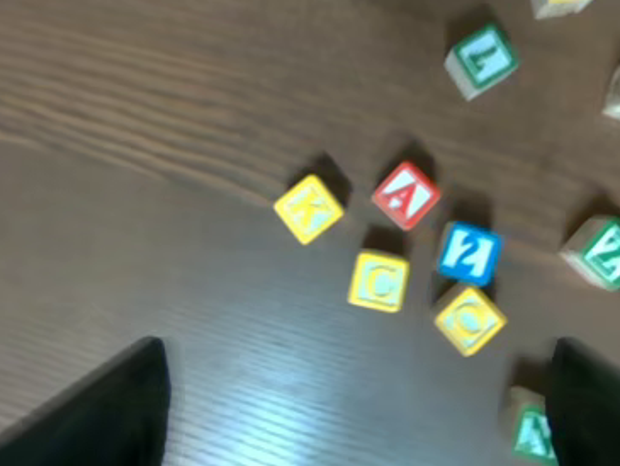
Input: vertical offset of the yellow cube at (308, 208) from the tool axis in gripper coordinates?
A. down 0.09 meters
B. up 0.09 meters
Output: A. down 0.09 meters
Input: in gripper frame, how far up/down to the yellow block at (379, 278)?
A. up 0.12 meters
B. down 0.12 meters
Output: B. down 0.12 meters
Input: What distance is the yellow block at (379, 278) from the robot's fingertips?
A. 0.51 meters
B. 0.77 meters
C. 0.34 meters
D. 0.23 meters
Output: D. 0.23 meters
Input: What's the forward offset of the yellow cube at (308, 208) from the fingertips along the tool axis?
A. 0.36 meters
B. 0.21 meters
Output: B. 0.21 meters
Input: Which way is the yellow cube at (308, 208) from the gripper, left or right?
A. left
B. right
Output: A. left
